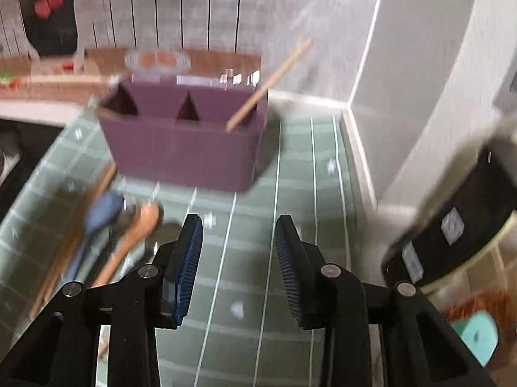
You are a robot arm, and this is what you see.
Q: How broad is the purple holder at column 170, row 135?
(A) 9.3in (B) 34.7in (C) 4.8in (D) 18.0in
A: (C) 4.8in
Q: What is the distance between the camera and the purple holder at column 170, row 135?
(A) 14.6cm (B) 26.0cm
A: (B) 26.0cm
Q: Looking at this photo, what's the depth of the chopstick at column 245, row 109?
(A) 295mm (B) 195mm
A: (A) 295mm
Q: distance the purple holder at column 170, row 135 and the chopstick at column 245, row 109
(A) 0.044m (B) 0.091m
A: (B) 0.091m
